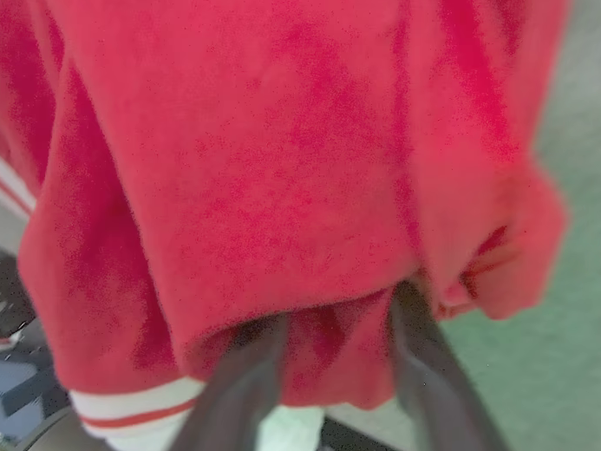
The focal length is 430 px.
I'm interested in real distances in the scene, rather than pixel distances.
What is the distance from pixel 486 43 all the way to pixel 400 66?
0.057 feet

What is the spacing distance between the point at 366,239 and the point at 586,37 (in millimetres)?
64

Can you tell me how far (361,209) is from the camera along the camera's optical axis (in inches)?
3.19

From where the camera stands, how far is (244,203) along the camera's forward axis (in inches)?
3.19

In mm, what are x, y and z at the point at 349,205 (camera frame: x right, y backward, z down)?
(9, -81, -4)

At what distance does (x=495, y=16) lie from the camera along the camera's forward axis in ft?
0.250

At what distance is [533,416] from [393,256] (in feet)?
0.256

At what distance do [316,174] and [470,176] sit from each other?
29 millimetres

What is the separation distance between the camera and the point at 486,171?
79 millimetres

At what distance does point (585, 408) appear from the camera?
114mm

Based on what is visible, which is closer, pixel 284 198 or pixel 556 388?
pixel 284 198

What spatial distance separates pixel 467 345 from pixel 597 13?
8.7 cm

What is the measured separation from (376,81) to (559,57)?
0.149 feet

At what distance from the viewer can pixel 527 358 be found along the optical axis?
0.114 meters

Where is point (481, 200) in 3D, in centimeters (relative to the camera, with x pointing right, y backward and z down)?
(3.5, -8.0, -0.5)

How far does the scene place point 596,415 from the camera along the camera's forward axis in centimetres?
11.3

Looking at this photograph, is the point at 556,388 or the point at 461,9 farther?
the point at 556,388

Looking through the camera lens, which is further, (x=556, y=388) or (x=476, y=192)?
(x=556, y=388)

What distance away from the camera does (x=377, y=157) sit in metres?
0.079

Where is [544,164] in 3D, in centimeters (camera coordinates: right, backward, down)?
(5.7, -9.6, -1.4)

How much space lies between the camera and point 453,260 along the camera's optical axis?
84 mm
